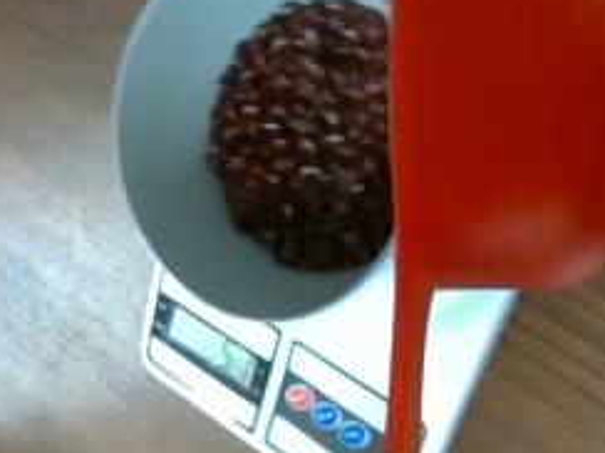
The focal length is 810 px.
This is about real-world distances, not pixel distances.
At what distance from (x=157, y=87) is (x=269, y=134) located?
0.137 feet

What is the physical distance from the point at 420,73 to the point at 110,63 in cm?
34.2

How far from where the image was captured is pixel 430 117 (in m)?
0.094

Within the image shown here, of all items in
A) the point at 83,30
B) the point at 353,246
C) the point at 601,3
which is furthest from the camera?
the point at 83,30

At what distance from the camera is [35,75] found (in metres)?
0.444

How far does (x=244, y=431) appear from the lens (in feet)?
1.197

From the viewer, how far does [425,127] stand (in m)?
0.095

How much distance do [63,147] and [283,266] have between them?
0.191m

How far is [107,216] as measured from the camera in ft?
1.389

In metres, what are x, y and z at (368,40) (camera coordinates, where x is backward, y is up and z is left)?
(-0.273, 0.063, -0.023)

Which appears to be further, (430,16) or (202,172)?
(202,172)

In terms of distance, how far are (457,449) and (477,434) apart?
0.038 ft

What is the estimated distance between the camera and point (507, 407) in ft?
1.010

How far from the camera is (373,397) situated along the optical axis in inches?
12.53

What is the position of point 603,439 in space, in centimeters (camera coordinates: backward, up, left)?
(-28.6, -8.0, -11.2)

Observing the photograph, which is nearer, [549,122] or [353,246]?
[549,122]

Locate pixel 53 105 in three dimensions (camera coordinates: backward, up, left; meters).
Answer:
(-0.439, 0.063, 0.126)

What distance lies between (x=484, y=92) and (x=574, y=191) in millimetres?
16

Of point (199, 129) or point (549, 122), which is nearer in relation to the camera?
point (549, 122)

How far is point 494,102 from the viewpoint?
93 mm

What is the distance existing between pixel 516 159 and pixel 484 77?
0.034 feet

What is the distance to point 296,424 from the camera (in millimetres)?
345

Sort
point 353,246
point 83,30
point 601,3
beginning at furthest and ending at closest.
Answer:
point 83,30 → point 353,246 → point 601,3
